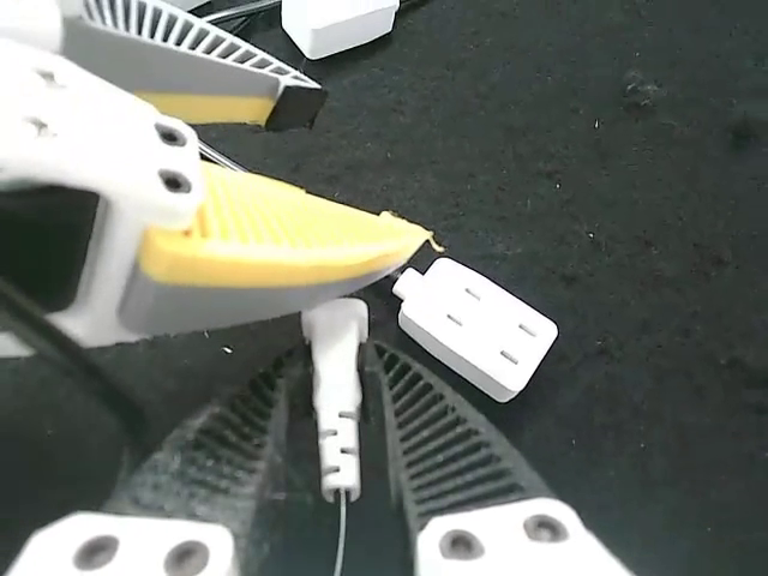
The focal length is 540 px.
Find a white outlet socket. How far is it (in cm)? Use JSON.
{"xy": [478, 327], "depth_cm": 18.2}
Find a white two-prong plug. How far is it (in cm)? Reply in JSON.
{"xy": [334, 385], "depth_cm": 11.5}
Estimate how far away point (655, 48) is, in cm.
28.3
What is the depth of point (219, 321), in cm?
10.1
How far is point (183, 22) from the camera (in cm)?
13.0
